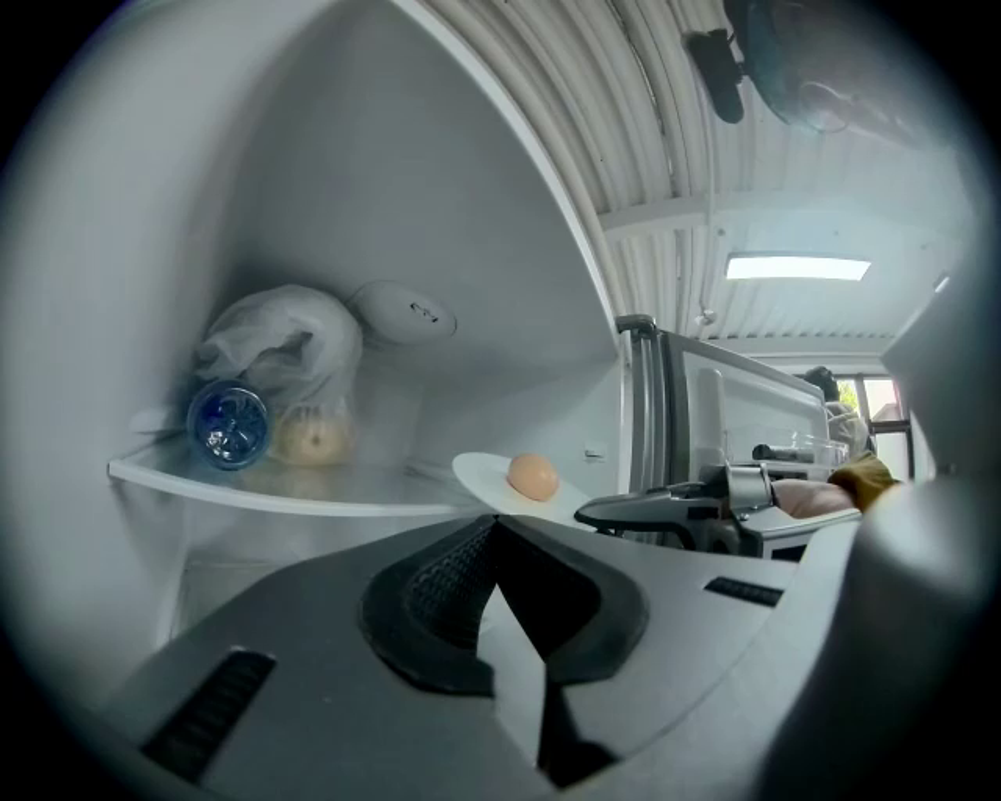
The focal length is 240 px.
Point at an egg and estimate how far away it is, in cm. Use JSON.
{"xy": [534, 476], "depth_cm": 21.0}
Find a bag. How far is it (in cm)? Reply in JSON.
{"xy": [287, 340], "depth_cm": 16.8}
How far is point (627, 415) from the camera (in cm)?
29.4
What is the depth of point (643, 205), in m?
1.087
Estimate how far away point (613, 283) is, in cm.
140.4
